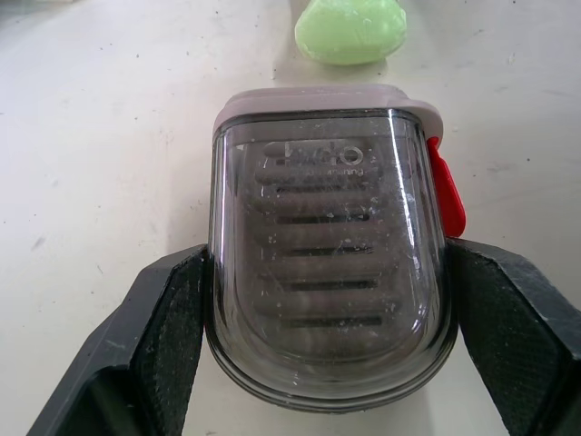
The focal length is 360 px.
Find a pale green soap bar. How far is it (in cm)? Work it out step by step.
Pixel: (339, 32)
Opposite edges: (295, 32), (405, 32)
Span in pixels = 405 − 295 = 110 px
Real span ≈ 4.8 cm
Depth = focal length × real span / span in pixels = 360 × 4.8 / 110 = 15.7 cm
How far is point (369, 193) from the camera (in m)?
0.09
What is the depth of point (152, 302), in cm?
6.7
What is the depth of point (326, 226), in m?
0.09
